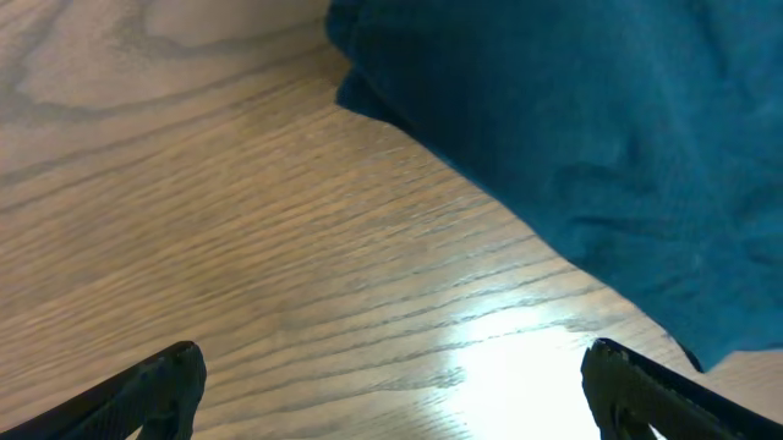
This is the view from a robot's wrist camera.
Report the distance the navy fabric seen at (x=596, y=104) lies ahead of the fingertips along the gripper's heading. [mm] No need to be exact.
~133 millimetres

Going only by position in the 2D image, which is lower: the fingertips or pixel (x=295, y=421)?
pixel (x=295, y=421)

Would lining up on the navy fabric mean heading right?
yes

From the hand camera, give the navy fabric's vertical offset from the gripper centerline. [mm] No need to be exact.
up 37 millimetres

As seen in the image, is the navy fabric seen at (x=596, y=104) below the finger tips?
no

